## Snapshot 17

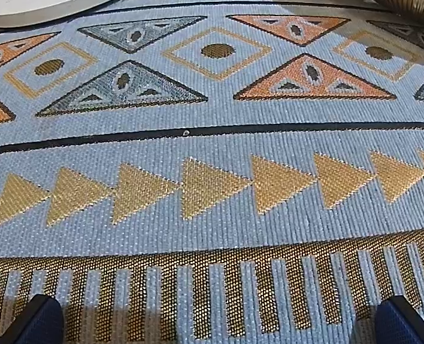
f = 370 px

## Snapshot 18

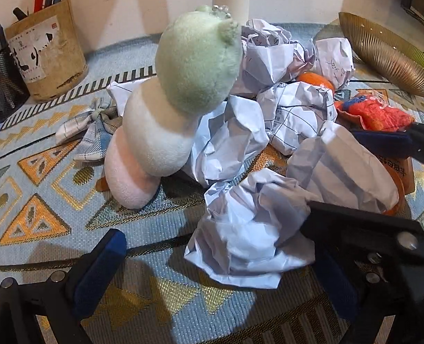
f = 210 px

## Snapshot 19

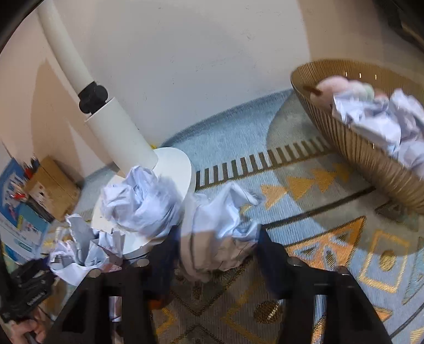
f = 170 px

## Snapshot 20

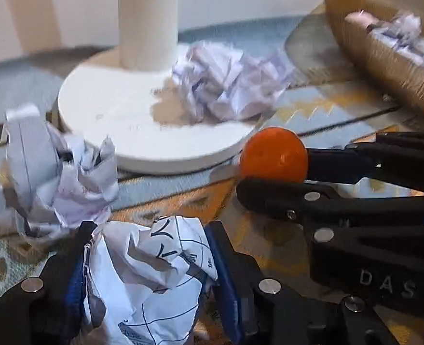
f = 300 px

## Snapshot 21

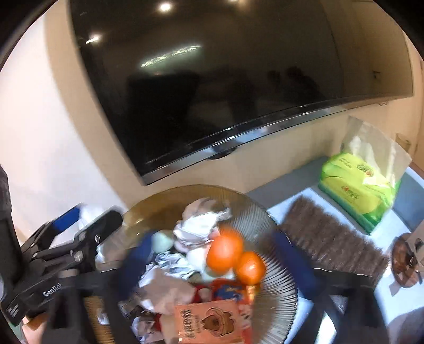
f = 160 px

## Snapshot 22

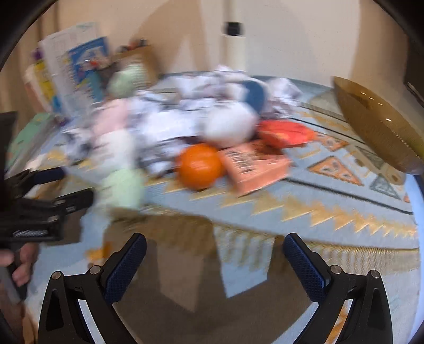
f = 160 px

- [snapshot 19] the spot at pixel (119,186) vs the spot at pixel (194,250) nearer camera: The spot at pixel (194,250).
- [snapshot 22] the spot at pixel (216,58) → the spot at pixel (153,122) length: 12.3 inches.
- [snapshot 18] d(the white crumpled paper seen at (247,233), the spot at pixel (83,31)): 13.3 inches.
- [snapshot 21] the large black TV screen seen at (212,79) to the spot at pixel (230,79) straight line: 0.8 inches.
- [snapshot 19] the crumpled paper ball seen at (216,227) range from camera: 4.5 inches.
